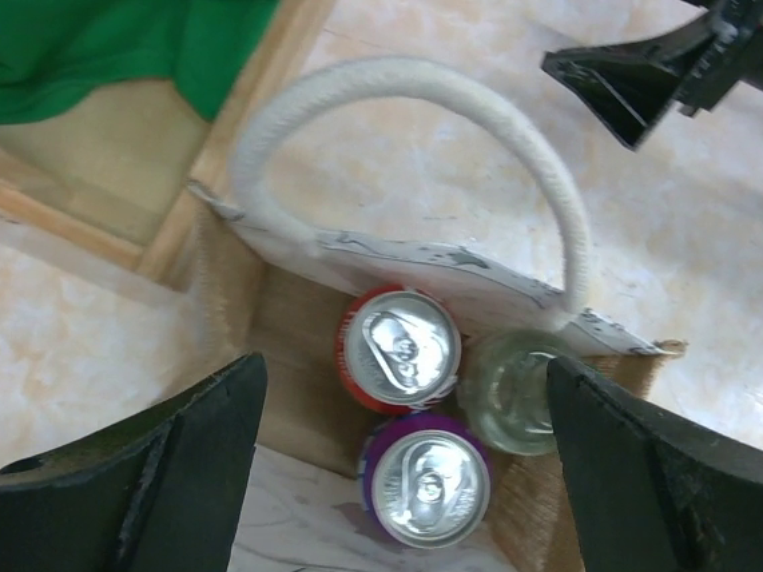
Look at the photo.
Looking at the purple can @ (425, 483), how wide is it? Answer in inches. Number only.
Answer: 2.4
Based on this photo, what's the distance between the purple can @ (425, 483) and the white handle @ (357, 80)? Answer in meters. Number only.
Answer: 0.180
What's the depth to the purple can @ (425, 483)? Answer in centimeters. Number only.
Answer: 24.1
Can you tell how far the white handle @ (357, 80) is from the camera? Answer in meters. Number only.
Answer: 0.127
